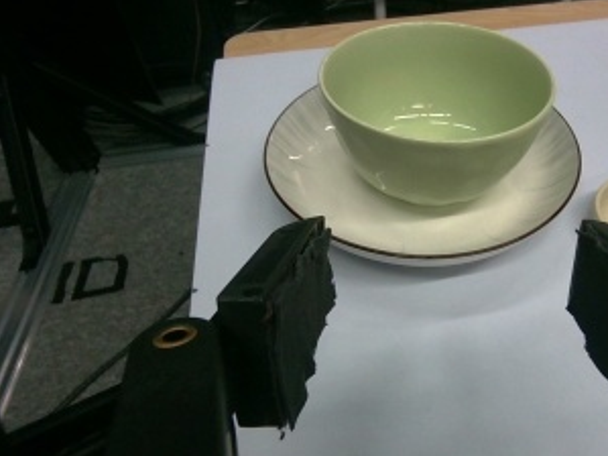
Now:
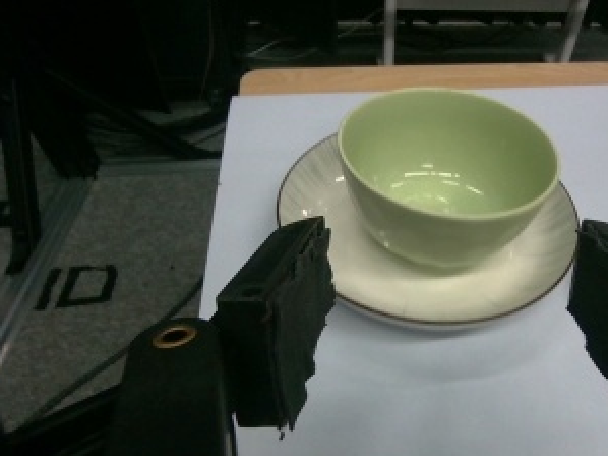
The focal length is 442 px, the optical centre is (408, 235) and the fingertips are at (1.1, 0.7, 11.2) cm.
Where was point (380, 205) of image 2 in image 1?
[367, 139]
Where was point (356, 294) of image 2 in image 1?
[354, 238]
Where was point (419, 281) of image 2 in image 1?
[417, 223]
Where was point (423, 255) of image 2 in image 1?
[419, 194]
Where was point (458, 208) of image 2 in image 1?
[451, 138]
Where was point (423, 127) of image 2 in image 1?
[411, 64]
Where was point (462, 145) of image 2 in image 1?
[453, 81]
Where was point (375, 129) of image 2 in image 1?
[359, 69]
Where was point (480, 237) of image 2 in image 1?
[476, 165]
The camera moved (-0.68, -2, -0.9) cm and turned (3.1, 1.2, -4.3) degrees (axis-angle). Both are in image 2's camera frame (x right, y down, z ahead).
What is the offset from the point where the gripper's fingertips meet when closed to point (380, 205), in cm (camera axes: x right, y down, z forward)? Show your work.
In image 1: (367, 139)
Lens distortion: small
Without the rotation = (367, 139) rotated by (-3.1, -1.2, 4.3) degrees = (364, 160)
Shift in y = 160 − 205 = -45 px
Pixels from centre = 160 − 235 = -75 px
Depth = (focal length × move down − pixels from centre × move ahead) ÷ shift = (442 × (-2) − (-75) × (-0.9)) ÷ (-45) = (-884 − 67.5) ÷ (-45) = -951.5 ÷ (-45) = 21.1 cm
Right of the camera = (x − centre x) × depth ÷ focal length = (380 − 408) × 21.1 ÷ 442 = -1.3 cm
Down from the camera = (y − centre y) × depth ÷ focal length = (205 − 235) × 21.1 ÷ 442 = -1.4 cm
Offset = (right, down, depth) − fingertips = (-1.3, -1.4, 21.1) − (1.1, 0.7, 11.2) = (-2.4, -2.1, 9.9) cm
If I closed now, would that point be between the fingertips? no
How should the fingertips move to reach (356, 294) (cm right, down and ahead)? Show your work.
In image 1: (354, 238)
Lens distortion: small
Without the rotation = (354, 238) rotated by (-3.1, -1.2, 4.3) degrees = (344, 258)
Shift in y = 258 − 294 = -36 px
Pixels from centre = 258 − 235 = 23 px
Depth = (focal length × move down − pixels from centre × move ahead) ÷ shift = (442 × (-2) − 23 × (-0.9)) ÷ (-36) = (-884 − (-20.7)) ÷ (-36) = -863.3 ÷ (-36) = 24.0 cm
Right of the camera = (x − centre x) × depth ÷ focal length = (356 − 408) × 24.0 ÷ 442 = -2.8 cm
Down from the camera = (y − centre y) × depth ÷ focal length = (294 − 235) × 24.0 ÷ 442 = 3.2 cm
Offset = (right, down, depth) − fingertips = (-2.8, 3.2, 24.0) − (1.1, 0.7, 11.2) = (-3.9, 2.5, 12.8) cm
If I closed now, would that point be between the fingertips? no
